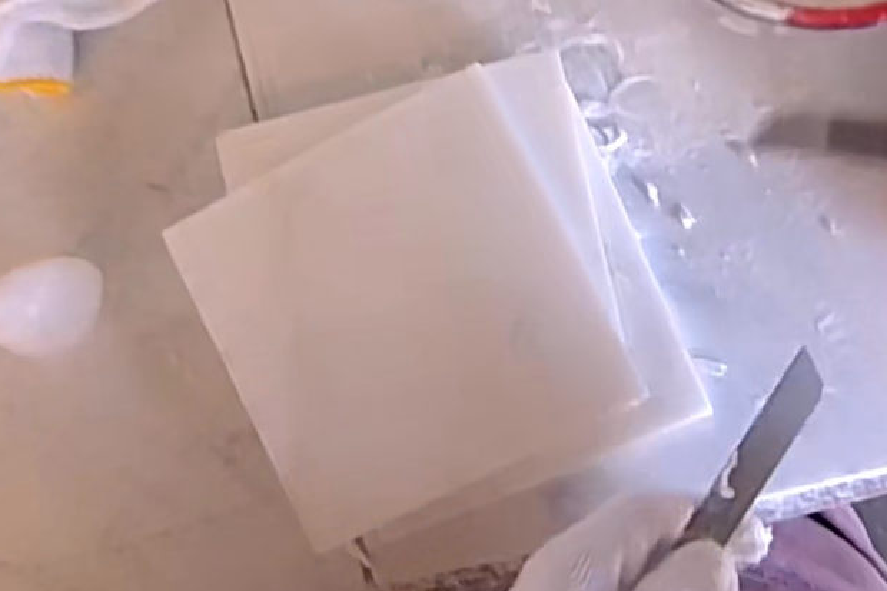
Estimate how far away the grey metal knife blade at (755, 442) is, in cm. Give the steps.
Edges: (806, 349), (679, 546)
Real size ≈ 9.1 cm
Size in pixels = √((806 − 679)² + (546 − 349)²) = 234 px
Focal length ≈ 850 px
Distance from the camera = focal length × real size ÷ size in pixels = 850 × 9.1 ÷ 234 = 33.1 cm
